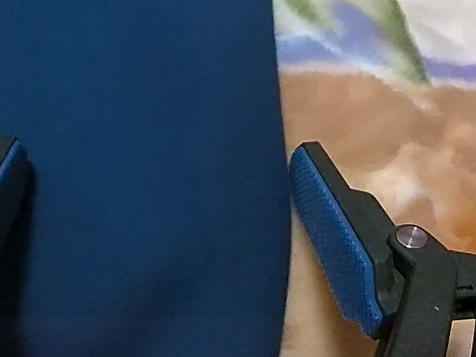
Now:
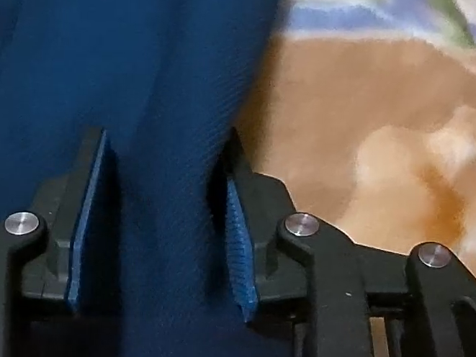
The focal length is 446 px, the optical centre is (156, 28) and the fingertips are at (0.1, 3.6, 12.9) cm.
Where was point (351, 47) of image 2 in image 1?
[294, 80]
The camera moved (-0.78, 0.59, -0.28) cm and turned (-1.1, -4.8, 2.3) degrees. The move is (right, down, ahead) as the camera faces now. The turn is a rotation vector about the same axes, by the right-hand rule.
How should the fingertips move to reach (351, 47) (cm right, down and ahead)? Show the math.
In image 1: (294, 80)
Lens distortion: too large to triangulate
Depth by eye ≈ 14.0 cm
Right of the camera ≈ 6.6 cm
Down from the camera ≈ 0.6 cm
From the fingertips = (right, down, depth) - fingertips = (6.6, 0.6, 14.0) - (0.1, 3.6, 12.9) = (6.5, -3.0, 1.1) cm
Is that point where the fingertips would close? no
